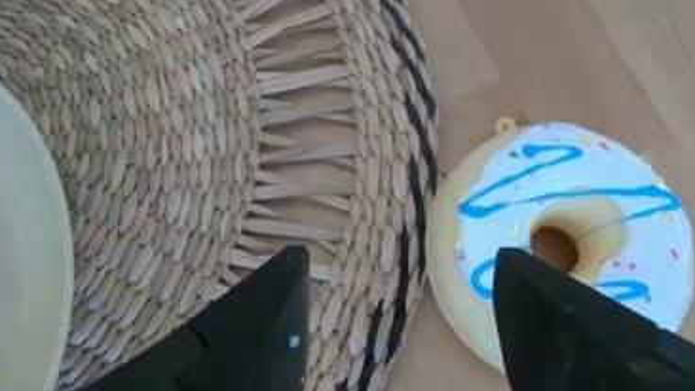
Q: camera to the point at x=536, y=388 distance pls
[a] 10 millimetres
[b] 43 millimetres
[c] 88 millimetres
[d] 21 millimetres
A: c
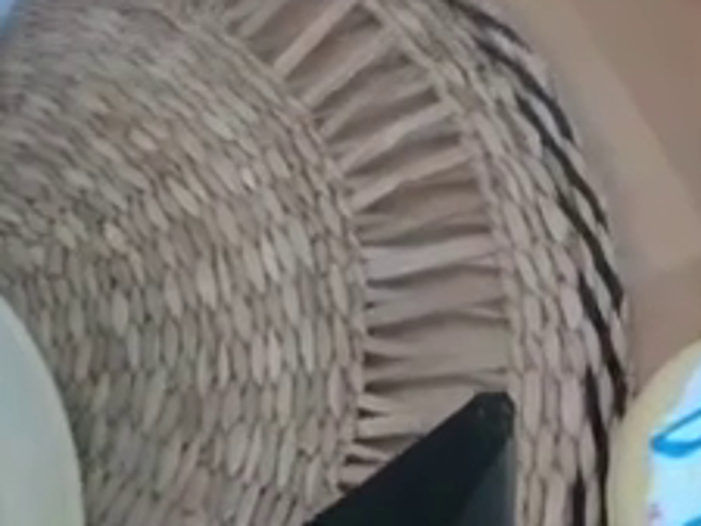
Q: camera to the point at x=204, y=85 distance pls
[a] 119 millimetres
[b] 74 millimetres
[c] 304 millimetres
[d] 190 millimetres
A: c
